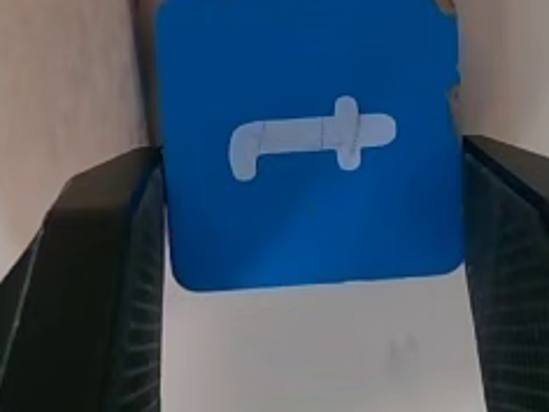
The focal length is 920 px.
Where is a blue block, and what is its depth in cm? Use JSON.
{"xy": [308, 122], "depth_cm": 9.4}
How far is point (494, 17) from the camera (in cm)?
11.1
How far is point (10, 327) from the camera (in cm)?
6.7
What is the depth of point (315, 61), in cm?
9.4
